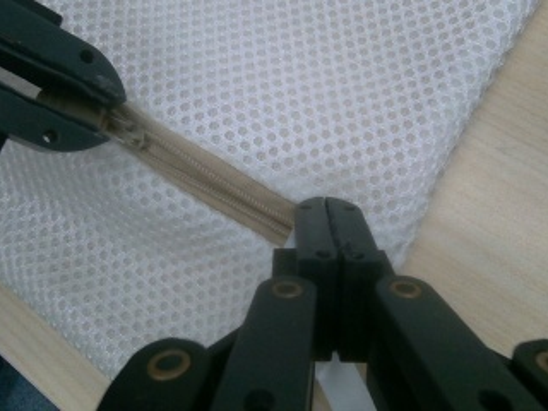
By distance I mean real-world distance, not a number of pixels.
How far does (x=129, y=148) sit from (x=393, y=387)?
107 mm

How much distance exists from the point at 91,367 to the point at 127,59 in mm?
107

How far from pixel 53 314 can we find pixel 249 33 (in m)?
0.12

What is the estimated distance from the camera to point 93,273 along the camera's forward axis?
0.13 m

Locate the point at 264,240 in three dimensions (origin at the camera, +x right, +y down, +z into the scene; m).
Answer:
(-0.003, 0.010, 0.107)

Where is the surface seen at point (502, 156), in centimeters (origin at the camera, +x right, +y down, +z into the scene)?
(6.9, -1.5, 10.9)

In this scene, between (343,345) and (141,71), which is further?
(141,71)

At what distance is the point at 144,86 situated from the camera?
13.2cm

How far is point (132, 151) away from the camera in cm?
12.6

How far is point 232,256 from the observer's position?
0.11 metres

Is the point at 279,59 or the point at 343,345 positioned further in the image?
the point at 279,59

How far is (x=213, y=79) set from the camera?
0.13 m

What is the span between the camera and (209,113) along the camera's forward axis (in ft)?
0.41

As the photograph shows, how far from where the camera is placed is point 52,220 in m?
0.13

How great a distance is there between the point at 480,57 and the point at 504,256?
0.195 feet

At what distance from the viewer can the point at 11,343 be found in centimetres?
13.3

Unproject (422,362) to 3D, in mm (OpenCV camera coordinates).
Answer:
(19, 20, 47)

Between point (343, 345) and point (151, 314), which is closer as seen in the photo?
point (343, 345)

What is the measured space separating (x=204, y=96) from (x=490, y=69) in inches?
3.56

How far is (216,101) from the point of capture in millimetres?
126

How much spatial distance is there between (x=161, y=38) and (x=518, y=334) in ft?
0.50
